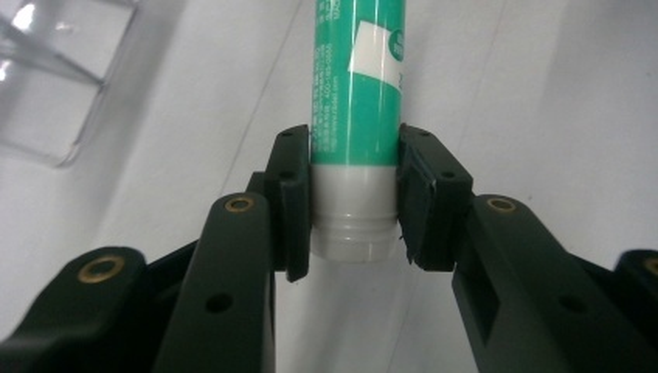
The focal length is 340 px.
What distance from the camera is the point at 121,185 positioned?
15.1 cm

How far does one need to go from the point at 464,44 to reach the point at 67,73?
18.9 centimetres

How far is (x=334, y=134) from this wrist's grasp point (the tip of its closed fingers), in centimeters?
3.0

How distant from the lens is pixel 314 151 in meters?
0.085

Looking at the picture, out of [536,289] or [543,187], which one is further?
[543,187]

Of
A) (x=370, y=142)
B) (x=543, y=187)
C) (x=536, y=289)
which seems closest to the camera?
(x=536, y=289)

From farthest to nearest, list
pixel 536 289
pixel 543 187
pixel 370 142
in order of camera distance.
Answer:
pixel 543 187
pixel 370 142
pixel 536 289

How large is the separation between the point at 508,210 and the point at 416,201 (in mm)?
19

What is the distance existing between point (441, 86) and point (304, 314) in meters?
0.117

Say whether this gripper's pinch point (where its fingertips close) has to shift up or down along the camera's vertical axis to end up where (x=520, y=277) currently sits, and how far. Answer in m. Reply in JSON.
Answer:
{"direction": "down", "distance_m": 0.019}

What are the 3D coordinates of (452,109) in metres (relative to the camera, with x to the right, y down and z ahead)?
(0.055, -0.035, 0.151)

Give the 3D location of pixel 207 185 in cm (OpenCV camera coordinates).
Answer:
(-5.4, 0.0, 15.0)

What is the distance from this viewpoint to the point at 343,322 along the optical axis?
0.457 ft

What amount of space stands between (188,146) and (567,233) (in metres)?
0.169

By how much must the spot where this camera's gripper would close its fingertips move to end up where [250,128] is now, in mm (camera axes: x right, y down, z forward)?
(-40, -22, 45)

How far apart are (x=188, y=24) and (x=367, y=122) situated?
0.131 m

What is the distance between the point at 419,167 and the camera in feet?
0.251

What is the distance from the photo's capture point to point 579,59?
15.2cm

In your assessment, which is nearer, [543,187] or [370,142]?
[370,142]

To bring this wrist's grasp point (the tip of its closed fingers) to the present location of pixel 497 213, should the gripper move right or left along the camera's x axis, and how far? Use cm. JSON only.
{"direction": "right", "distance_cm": 3.1}

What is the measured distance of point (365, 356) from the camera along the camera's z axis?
137 mm

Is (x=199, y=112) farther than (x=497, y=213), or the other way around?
(x=199, y=112)

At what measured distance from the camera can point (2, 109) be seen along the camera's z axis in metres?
0.159

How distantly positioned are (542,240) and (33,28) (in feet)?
0.752

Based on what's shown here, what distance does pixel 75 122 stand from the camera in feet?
0.514

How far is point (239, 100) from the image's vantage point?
0.155 metres

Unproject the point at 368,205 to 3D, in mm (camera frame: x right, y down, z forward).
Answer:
(9, 5, 80)
